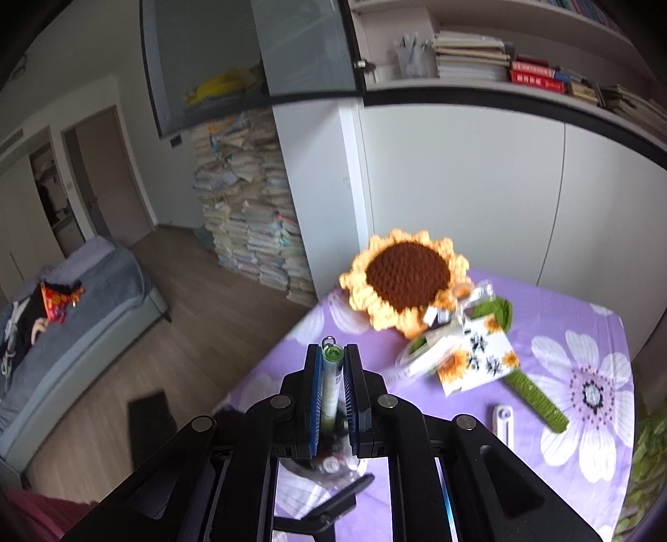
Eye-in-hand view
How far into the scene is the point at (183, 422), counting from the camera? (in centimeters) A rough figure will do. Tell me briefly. 77cm from the camera.
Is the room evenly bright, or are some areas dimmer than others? Some areas are dimmer
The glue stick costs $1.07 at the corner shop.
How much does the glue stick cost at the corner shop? The glue stick costs $1.07.
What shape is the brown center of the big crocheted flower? It is roughly round.
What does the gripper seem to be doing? It seems to be holding or picking up a slim green and white object above the table.
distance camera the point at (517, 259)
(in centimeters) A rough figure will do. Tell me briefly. Close to 54cm.
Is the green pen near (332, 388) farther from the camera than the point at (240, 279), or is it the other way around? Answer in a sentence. The point at (240, 279) is further.
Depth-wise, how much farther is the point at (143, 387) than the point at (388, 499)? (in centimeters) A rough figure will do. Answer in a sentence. It's 72cm deeper.
